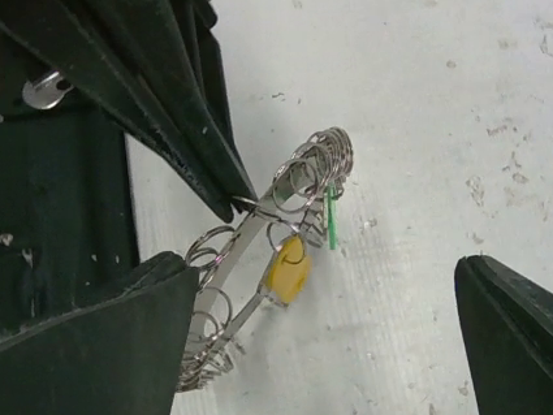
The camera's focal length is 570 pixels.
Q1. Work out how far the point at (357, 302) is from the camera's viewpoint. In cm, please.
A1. The camera is 35.1 centimeters from the point at (357, 302).

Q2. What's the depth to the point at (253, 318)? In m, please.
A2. 0.353 meters.

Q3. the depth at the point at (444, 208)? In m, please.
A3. The camera is 0.369 meters from the point at (444, 208).

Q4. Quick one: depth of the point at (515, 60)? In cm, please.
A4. The camera is 40.6 centimeters from the point at (515, 60).

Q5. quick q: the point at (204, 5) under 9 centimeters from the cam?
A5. No.

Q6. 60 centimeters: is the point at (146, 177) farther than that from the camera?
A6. No.

